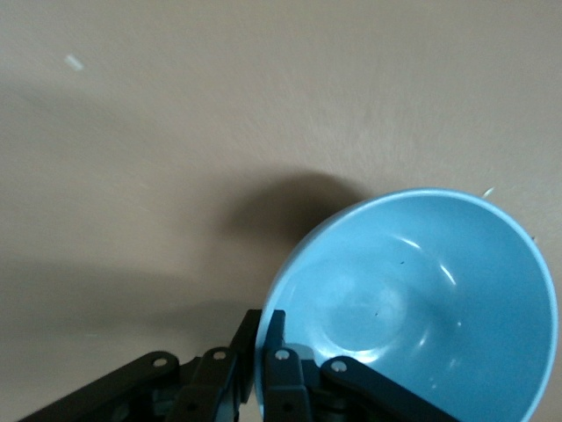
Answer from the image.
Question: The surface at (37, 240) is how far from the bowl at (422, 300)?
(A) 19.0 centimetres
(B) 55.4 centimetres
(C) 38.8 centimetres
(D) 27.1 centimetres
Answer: A

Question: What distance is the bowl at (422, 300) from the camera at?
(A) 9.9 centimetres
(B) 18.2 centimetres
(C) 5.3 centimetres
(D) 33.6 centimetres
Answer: B

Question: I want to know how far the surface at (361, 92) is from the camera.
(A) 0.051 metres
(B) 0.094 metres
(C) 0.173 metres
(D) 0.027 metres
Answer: C

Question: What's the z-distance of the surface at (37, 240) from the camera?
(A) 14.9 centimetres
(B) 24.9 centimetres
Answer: A

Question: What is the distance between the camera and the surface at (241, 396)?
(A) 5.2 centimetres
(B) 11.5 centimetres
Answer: B

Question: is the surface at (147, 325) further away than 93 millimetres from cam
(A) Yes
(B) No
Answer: A

